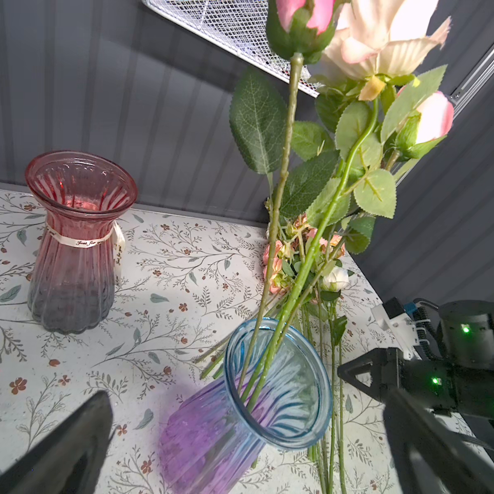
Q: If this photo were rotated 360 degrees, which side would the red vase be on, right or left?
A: Left
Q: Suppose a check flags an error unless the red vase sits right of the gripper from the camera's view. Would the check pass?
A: No
